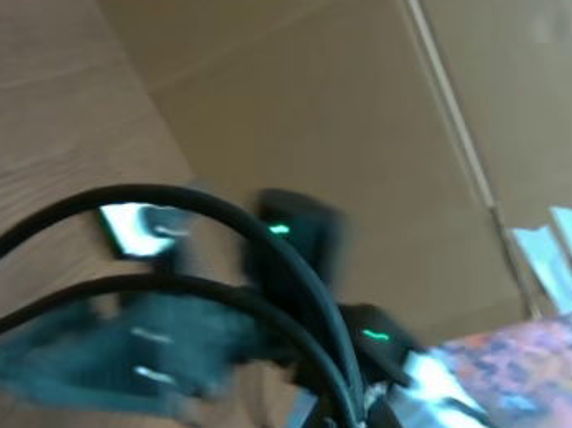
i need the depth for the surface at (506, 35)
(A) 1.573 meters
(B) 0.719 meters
B

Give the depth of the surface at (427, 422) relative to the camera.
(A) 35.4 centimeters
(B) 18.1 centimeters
A

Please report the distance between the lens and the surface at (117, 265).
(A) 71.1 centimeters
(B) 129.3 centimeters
A

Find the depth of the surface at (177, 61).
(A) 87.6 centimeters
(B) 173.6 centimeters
A

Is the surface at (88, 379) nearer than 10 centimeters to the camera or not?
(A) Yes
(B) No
B

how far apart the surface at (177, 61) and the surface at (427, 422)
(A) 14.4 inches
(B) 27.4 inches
B

